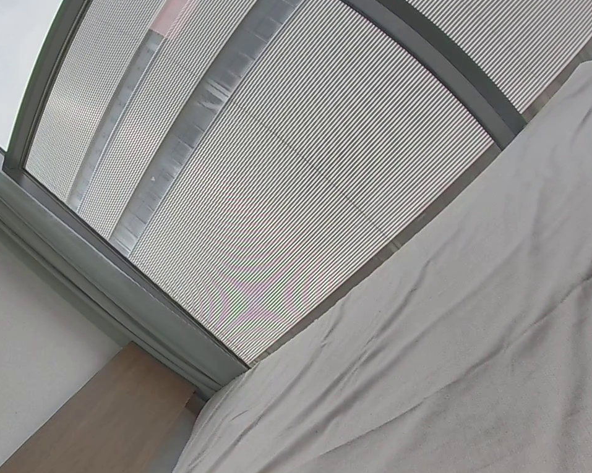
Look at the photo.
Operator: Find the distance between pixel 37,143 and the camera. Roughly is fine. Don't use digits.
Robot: One thousand three hundred forty-nine millimetres.
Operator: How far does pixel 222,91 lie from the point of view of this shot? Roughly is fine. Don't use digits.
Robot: One thousand one hundred ninety-eight millimetres.
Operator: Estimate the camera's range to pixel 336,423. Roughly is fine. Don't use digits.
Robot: Five hundred thirty-four millimetres.
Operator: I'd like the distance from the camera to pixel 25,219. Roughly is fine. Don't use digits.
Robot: One thousand one hundred seventy-seven millimetres.
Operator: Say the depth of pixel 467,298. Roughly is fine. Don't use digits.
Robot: Five hundred sixty-two millimetres.
